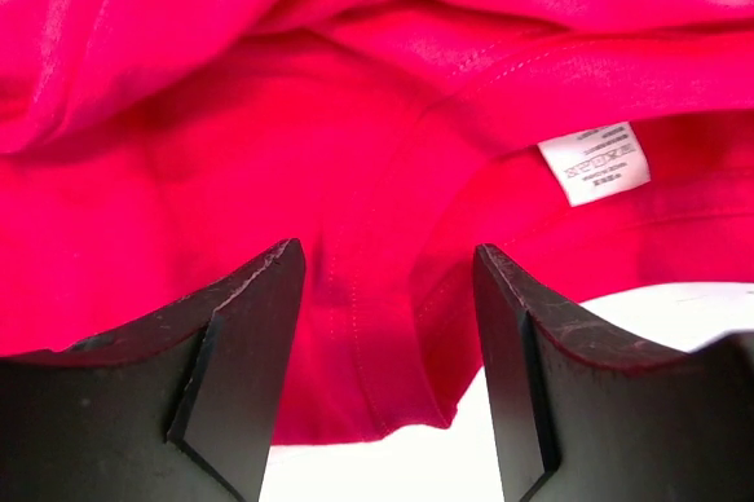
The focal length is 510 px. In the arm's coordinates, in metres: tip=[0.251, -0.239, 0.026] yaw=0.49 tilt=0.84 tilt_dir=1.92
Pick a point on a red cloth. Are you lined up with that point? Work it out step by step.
Red cloth: at (246, 65)
Going straight down, the gripper lands at: (385, 253)
Offset right in the picture ≈ -0.039 m
Offset up in the picture ≈ 0.054 m
Picture right, in the arm's axes = (cos(yaw), sin(yaw)) = (cos(0.49), sin(0.49)) = (0.882, 0.471)
Picture up, in the arm's axes = (-sin(yaw), cos(yaw)) = (-0.471, 0.882)
Move = offset right · picture right + offset up · picture up = -0.039 · (0.882, 0.471) + 0.054 · (-0.471, 0.882) = (-0.060, 0.029) m
Goal = tip + move = (0.251, -0.239) + (-0.060, 0.029) = (0.191, -0.210) m
Length of the move = √((-0.060)² + 0.029²) = 0.067 m
Lined up (within 0.02 m)? 0.067 ≥ 0.02, so no
